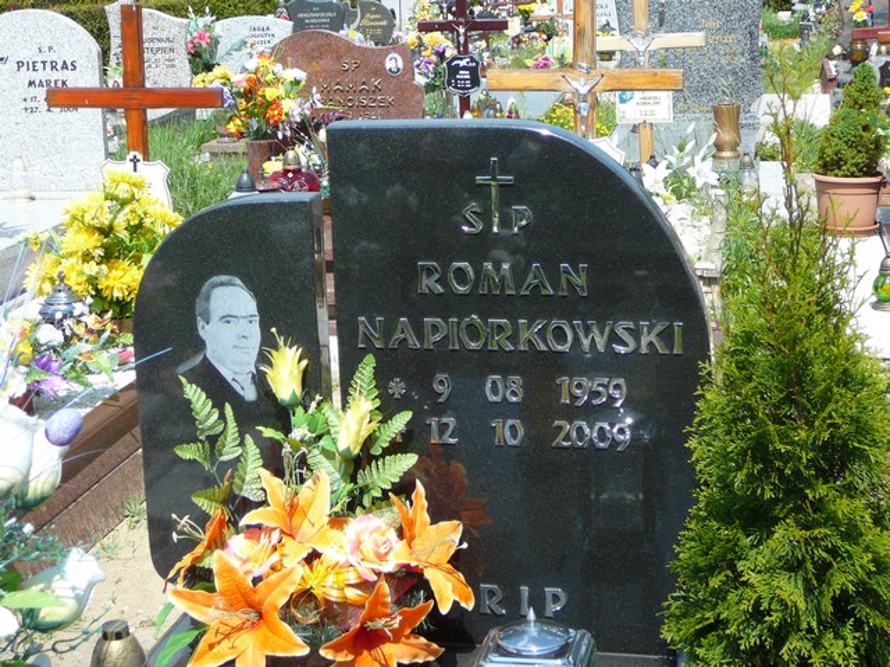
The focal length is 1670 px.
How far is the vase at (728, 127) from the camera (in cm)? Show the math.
Opposite edges: (726, 103), (727, 159)
True size ≈ 27.0 cm
Size in pixels = √((727 − 726)² + (159 − 103)²) = 56 px
Depth = focal length × true size / size in pixels = 1670 × 27.0 / 56 = 805.2 cm
